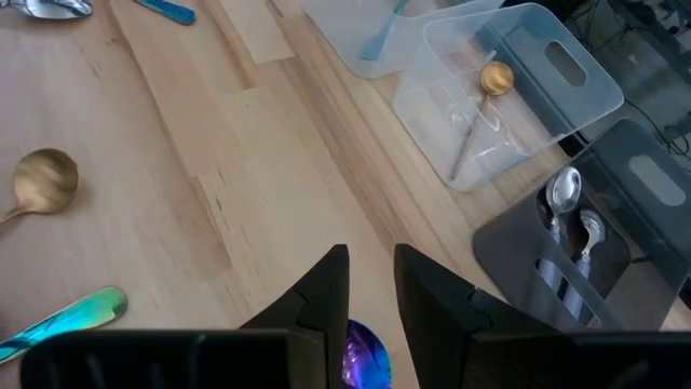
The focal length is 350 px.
### How far to go forward till I'm level with the purple bowl at 363,357? In centimetres, please.
About 6.8 centimetres.

### Determine the left-right offset of the gold spoon at 496,79 from the fingertips. In centimetres, please.
Right by 16.0 centimetres.

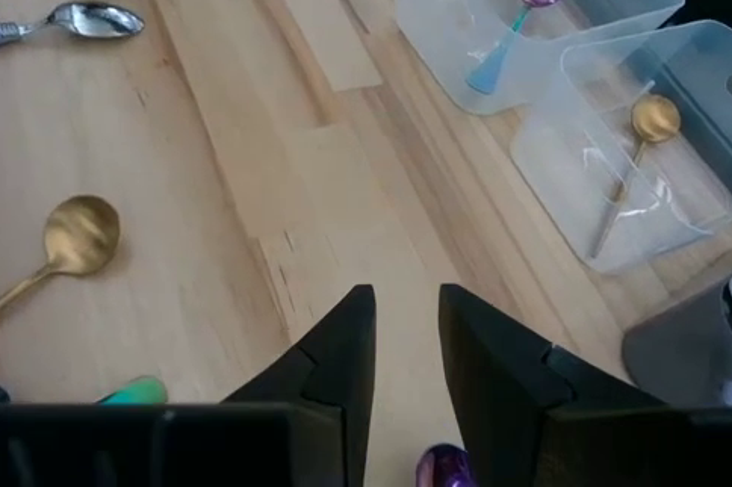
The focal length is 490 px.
### How far to go forward till I'm level with the purple spoon bowl at 439,466? In centimetres, please.
About 6.8 centimetres.

### Determine the left-right offset of the purple spoon bowl at 439,466 from the fingertips. In centimetres, please.
Right by 2.1 centimetres.

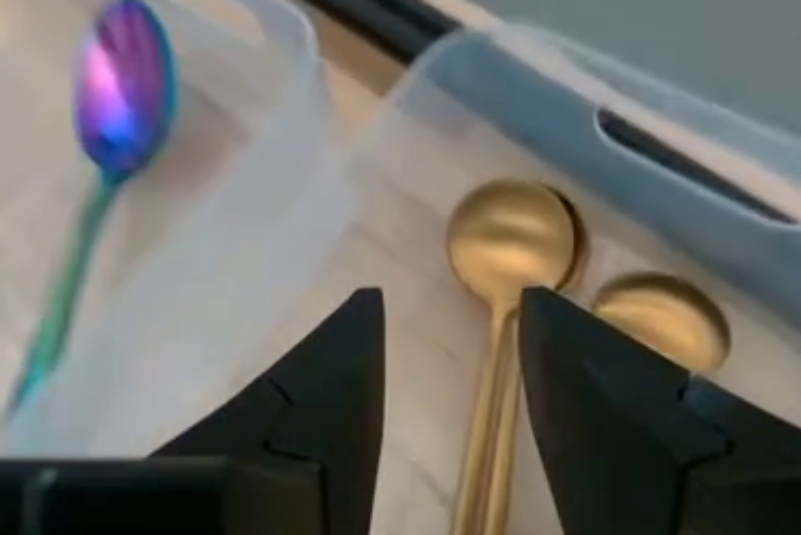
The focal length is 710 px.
### How far to go forward till I'm level with the iridescent spoon at 120,81? In centimetres, please.
About 15.0 centimetres.

### Determine the left-right offset of the iridescent spoon at 120,81 from the fingertips. In centimetres, please.
Left by 10.8 centimetres.

